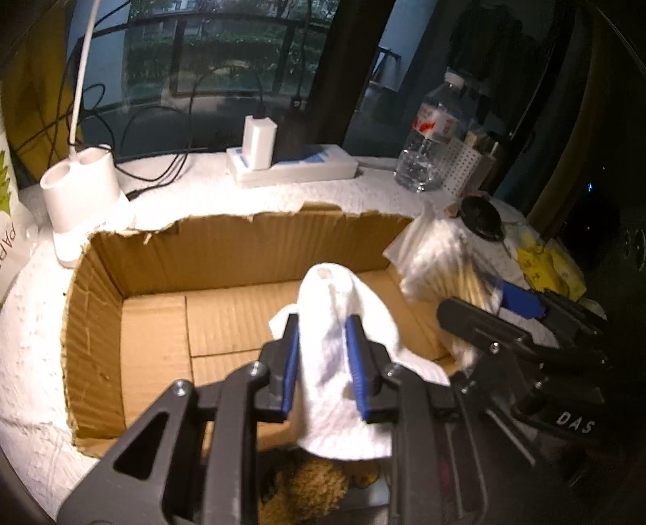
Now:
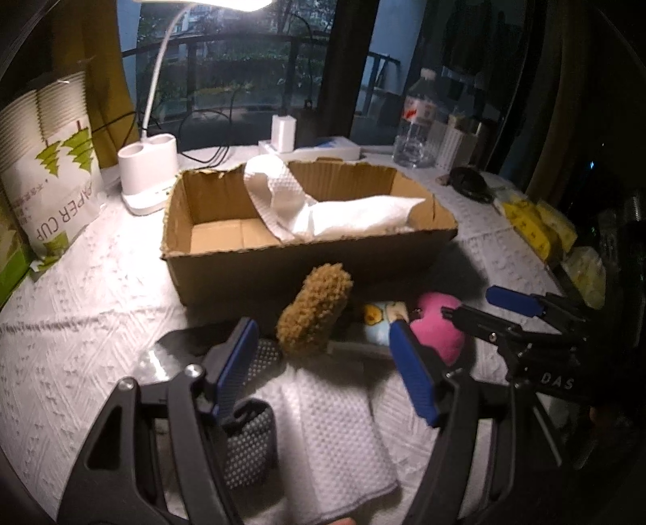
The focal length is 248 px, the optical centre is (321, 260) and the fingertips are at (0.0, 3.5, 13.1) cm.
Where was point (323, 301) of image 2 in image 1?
[306, 519]
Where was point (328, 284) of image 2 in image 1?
[314, 502]
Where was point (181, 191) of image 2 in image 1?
[91, 269]
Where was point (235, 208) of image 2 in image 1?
[177, 278]
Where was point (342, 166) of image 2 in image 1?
[339, 220]
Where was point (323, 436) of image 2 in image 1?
out of view
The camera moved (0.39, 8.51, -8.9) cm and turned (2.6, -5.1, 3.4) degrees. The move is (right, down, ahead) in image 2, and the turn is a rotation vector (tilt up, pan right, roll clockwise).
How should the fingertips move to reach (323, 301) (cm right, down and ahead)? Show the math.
Match in image 1: (306, 519)
Lens distortion: too large to triangulate
Estimated depth ≈ 14.2 cm
Right of the camera = (x − centre x) × depth / focal length = (323 − 321) × 14.2 / 248 = 0.1 cm
Down from the camera = (y − centre y) × depth / focal length = (301 − 260) × 14.2 / 248 = 2.3 cm
Offset = (right, down, depth) − fingertips = (0.1, 2.3, 14.2) − (0.0, 3.5, 13.1) = (0.1, -1.2, 1.1) cm
Between the fingers? maybe
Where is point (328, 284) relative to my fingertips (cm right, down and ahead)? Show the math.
Match in image 1: (314, 502)
Lens distortion: too large to triangulate
Estimated depth ≈ 14.6 cm
Right of the camera = (x − centre x) × depth / focal length = (328 − 321) × 14.6 / 248 = 0.4 cm
Down from the camera = (y − centre y) × depth / focal length = (284 − 260) × 14.6 / 248 = 1.4 cm
Offset = (right, down, depth) − fingertips = (0.4, 1.4, 14.6) − (0.0, 3.5, 13.1) = (0.4, -2.1, 1.5) cm
Between the fingers? no
